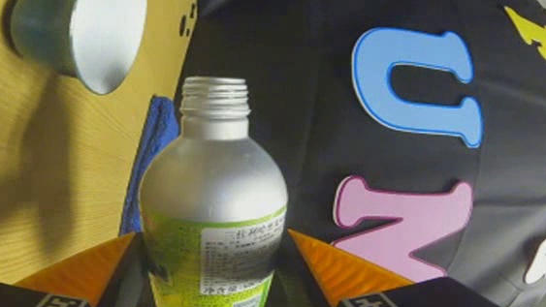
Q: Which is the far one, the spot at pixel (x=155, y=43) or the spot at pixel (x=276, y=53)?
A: The spot at pixel (x=276, y=53).
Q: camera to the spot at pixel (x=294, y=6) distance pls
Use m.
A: 0.571 m.
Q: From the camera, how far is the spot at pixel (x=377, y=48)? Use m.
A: 0.554 m.
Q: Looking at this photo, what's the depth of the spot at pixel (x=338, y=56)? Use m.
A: 0.585 m.
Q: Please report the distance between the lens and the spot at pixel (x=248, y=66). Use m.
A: 0.568 m.
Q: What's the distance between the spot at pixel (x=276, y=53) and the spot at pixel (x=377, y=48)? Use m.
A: 0.221 m.
